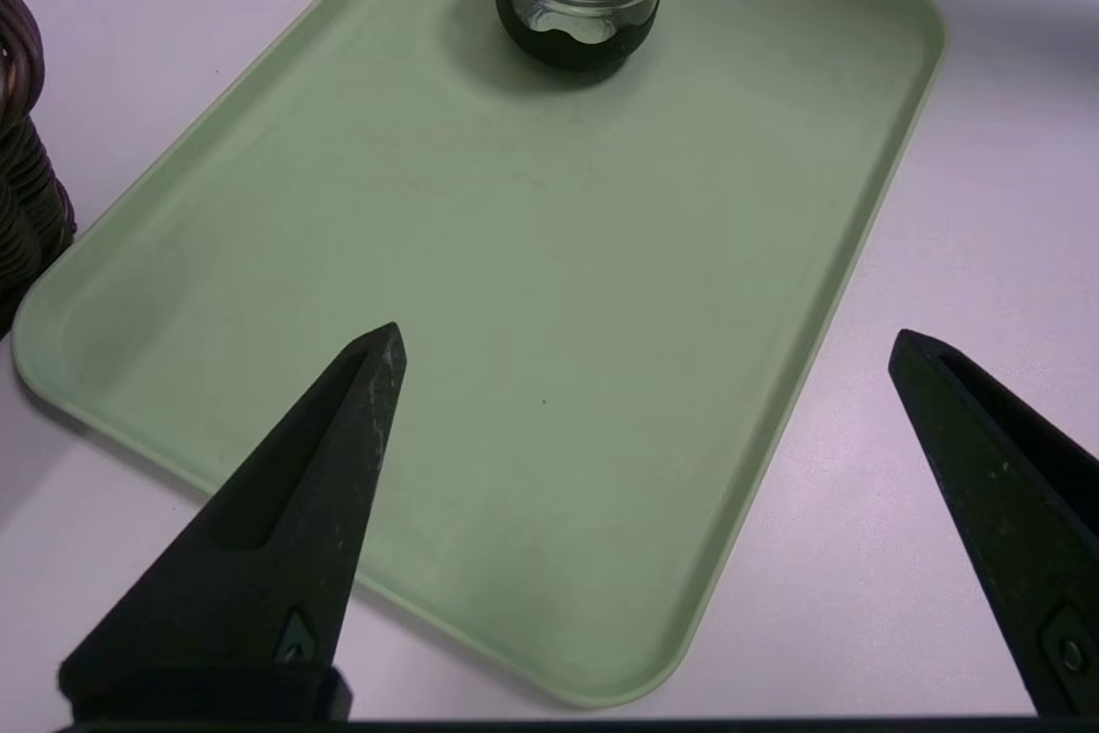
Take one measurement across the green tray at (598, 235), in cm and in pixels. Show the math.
True size ≈ 27.2 cm
Edges: (204, 114), (803, 376)
Apparent size = √((803 - 204)² + (376 - 114)²) = 654 px
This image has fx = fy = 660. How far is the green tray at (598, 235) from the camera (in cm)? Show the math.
Depth = focal length × true size / apparent size = 660 × 27.2 / 654 = 27.4 cm
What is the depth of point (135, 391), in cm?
23.8
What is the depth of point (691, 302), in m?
0.28
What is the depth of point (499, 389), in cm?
25.5
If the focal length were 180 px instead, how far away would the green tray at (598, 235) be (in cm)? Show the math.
Depth = focal length × true size / apparent size = 180 × 27.2 / 654 = 7.5 cm
